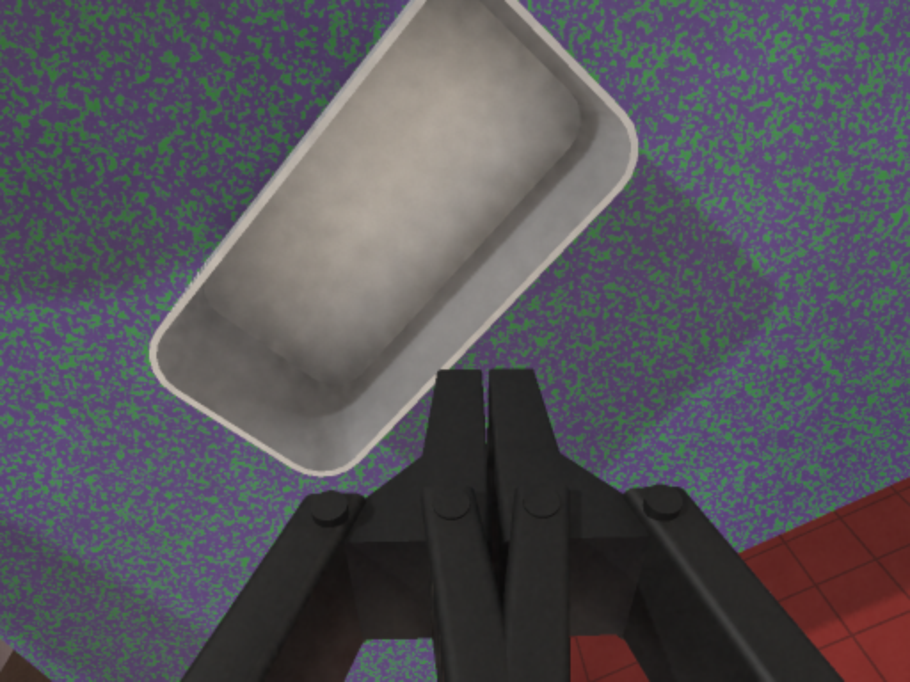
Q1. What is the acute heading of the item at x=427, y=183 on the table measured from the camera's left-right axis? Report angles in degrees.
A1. 48

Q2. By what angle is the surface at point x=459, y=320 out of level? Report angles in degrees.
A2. 90

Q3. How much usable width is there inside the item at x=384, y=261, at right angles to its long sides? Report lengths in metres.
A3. 0.066

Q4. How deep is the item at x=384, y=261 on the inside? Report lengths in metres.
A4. 0.055

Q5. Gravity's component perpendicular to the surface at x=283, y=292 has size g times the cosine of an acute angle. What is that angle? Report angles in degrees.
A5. 0

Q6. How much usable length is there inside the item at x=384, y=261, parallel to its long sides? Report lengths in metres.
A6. 0.135

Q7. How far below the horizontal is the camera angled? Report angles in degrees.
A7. 64

